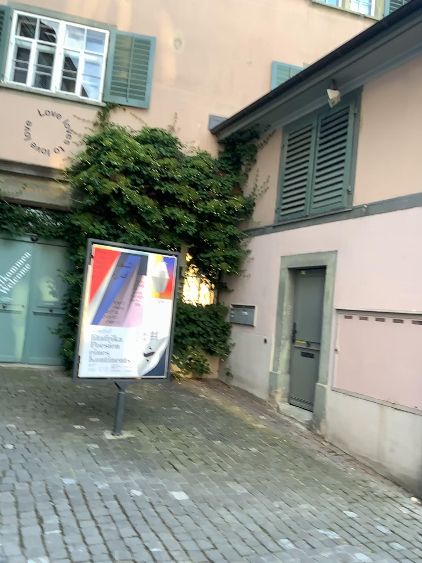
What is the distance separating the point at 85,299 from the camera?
15.1 ft

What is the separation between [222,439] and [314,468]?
970mm

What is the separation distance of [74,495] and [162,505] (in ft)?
2.01

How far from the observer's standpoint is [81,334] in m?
4.59

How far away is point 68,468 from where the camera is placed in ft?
11.9

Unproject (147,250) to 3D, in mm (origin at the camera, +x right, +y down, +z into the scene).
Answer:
(-671, -263, 4988)

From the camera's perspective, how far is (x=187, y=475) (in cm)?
387

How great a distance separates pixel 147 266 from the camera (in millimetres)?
4973

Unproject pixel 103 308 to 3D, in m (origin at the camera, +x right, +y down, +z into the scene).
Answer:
(-1.07, 0.33, 4.70)

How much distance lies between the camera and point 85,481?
345cm

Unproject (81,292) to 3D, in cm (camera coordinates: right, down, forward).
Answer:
(-127, 17, 462)

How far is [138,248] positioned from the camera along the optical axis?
498cm

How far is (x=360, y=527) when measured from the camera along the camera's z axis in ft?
11.5

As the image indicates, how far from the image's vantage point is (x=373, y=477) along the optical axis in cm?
461

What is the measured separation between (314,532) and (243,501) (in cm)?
56
